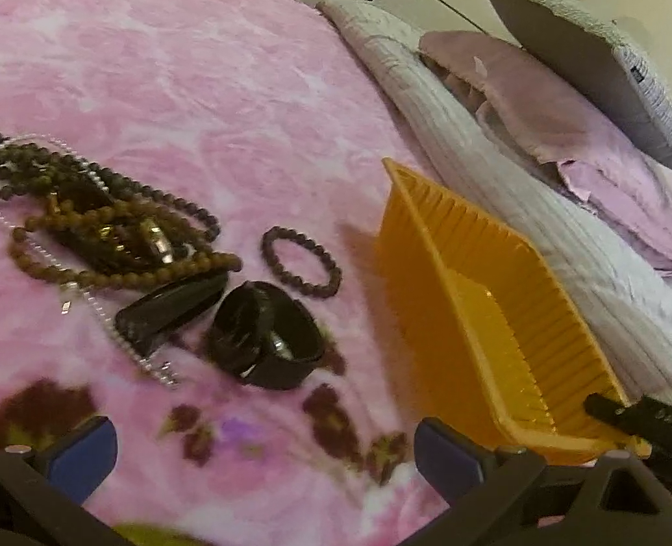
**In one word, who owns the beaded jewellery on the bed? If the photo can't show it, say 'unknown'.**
Unknown

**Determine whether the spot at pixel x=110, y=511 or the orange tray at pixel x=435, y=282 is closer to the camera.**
Between the spot at pixel x=110, y=511 and the orange tray at pixel x=435, y=282, the lens is nearest to the spot at pixel x=110, y=511.

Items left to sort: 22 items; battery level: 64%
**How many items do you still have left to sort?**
I have 22 items left to sort.

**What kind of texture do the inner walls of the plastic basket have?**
The inner walls of the basket have raised ridges running along them.

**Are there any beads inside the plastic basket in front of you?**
No, it looks empty.

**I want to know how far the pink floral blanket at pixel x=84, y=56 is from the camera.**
The photo places the pink floral blanket at pixel x=84, y=56 at a depth of 38.4 centimeters.

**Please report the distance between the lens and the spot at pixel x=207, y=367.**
The spot at pixel x=207, y=367 sits 21.5 centimeters from the camera.

